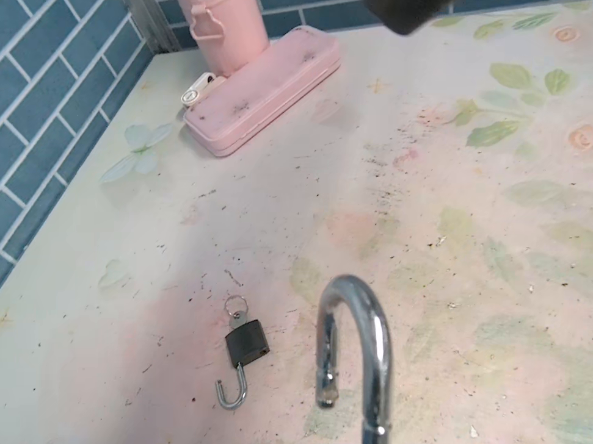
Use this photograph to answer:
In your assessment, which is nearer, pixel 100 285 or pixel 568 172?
pixel 568 172

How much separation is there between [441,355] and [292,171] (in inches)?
9.76

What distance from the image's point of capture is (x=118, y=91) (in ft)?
2.283

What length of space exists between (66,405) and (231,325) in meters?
0.166

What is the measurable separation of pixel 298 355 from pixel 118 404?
6.55 inches

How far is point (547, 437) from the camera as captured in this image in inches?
9.49

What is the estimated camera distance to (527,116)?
407 mm

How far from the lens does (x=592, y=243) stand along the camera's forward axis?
0.310 m

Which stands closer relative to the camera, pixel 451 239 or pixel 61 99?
pixel 451 239

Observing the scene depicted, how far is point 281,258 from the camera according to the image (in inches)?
15.46

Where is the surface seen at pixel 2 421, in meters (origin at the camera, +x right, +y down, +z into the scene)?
(-0.275, 0.175, 0.377)

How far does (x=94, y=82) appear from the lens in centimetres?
65.6

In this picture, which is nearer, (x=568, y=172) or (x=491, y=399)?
(x=491, y=399)

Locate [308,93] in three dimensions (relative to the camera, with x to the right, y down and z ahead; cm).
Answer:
(1.6, -14.5, 53.7)

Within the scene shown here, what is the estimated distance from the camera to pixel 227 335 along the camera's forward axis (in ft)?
1.137

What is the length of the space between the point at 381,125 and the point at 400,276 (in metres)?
0.184

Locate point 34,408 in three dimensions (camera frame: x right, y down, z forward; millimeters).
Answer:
(-243, 163, 375)

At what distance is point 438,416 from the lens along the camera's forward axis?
0.267 metres

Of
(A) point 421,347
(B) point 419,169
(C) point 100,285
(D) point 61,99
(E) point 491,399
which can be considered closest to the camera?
(E) point 491,399

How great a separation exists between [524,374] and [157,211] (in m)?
0.402

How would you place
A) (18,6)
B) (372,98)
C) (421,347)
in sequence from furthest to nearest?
1. (18,6)
2. (372,98)
3. (421,347)

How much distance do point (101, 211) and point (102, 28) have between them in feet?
0.989

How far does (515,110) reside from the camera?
41.7cm
